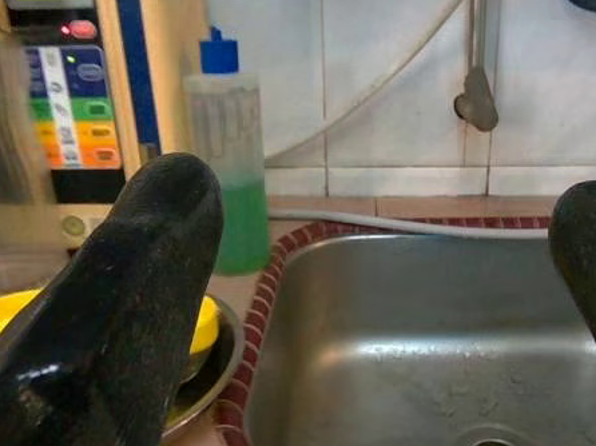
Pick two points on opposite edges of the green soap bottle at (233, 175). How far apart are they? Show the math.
True size ≈ 20.8 cm
Opposite edges: (213, 28), (247, 271)
Apparent size = √((247 − 213)² + (271 − 28)²) = 245 px
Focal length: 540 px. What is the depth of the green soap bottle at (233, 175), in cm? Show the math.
Distance = focal length × true size / apparent size = 540 × 20.8 / 245 = 45.8 cm
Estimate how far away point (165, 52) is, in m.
0.420
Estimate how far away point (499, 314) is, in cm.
59.1
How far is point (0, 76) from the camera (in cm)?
37.7
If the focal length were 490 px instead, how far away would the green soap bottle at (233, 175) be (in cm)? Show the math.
Distance = focal length × true size / apparent size = 490 × 20.8 / 245 = 41.6 cm
